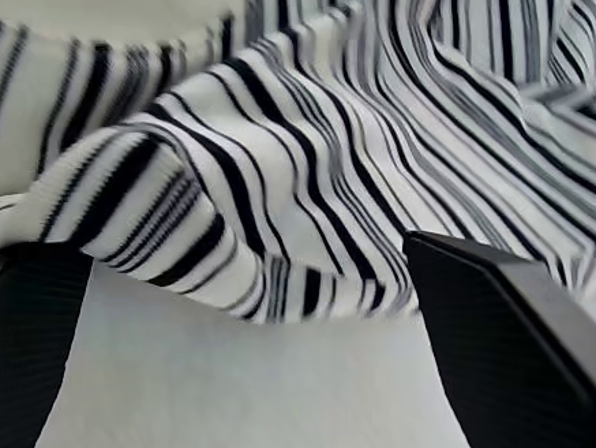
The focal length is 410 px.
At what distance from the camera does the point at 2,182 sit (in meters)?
0.09

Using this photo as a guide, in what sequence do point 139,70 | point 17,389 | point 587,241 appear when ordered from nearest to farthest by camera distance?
point 17,389
point 139,70
point 587,241

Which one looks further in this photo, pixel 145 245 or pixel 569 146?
pixel 569 146

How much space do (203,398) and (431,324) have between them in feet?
0.21

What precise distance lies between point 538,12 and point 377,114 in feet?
0.30

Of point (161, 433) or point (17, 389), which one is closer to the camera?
point (17, 389)

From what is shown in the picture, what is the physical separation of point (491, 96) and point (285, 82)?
91 millimetres

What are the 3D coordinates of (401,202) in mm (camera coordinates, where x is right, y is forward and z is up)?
(34, 143, 7)

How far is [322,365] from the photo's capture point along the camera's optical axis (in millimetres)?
132

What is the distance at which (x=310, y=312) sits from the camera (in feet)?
0.42

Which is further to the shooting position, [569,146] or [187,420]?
[569,146]

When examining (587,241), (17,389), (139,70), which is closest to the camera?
(17,389)

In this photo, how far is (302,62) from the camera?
0.12 m

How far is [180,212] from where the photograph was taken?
7.6 centimetres

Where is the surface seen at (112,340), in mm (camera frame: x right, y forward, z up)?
(-48, 104, -30)

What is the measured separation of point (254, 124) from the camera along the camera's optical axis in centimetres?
10.7

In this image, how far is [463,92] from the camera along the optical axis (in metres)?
0.16

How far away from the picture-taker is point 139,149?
0.232 ft

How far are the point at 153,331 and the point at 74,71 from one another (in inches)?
2.67

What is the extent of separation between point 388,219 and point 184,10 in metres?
0.09

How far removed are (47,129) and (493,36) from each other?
0.16 m

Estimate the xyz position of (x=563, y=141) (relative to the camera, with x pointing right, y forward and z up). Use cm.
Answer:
(9.9, 16.6, 3.1)

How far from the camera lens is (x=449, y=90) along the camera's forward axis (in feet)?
0.53
